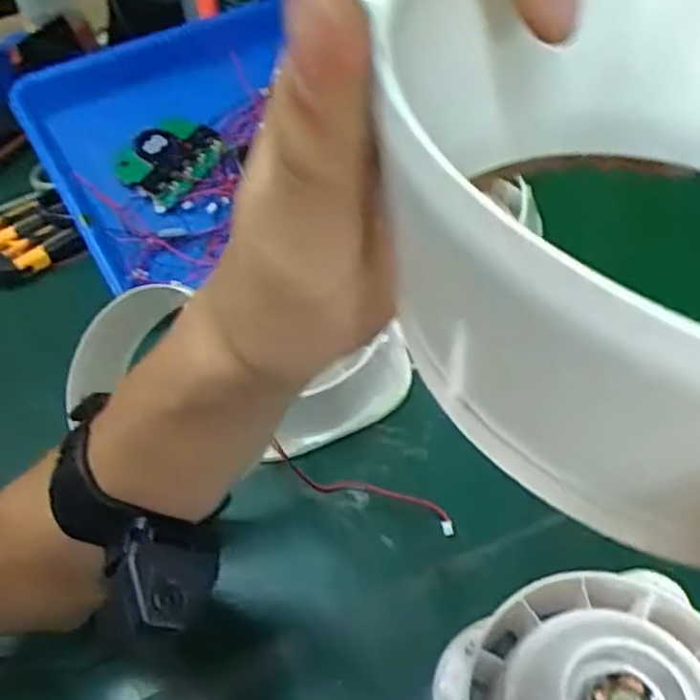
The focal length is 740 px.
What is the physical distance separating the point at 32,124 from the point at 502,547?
18.83 inches

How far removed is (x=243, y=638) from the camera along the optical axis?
0.41 m

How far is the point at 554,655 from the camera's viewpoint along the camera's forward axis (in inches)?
12.90

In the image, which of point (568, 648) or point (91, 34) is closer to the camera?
point (568, 648)

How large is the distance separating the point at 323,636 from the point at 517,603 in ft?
0.37

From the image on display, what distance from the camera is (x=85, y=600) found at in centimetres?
35.5

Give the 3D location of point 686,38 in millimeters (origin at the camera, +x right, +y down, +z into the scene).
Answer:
(69, -64, 154)

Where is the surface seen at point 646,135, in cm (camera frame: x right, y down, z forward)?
(6.9, -5.0, 17.3)

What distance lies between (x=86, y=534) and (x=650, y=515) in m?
0.25

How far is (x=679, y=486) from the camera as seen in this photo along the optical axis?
3.67 inches

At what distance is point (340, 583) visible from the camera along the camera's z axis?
41.7 cm

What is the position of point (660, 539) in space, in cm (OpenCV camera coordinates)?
(4.5, 2.8, 10.8)

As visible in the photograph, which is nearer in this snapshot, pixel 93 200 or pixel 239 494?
pixel 239 494

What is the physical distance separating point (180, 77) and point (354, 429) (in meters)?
0.36

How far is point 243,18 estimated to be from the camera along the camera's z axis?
647 mm

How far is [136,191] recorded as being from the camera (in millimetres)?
590

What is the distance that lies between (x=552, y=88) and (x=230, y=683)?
1.148 feet

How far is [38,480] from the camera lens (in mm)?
337

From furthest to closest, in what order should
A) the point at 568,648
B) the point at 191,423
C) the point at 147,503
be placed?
the point at 568,648 > the point at 147,503 > the point at 191,423

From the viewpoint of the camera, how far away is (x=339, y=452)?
47.0 centimetres

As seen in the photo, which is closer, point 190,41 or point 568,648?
point 568,648

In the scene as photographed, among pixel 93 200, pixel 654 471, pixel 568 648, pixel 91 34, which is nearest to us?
pixel 654 471

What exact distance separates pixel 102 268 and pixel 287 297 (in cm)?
44.8
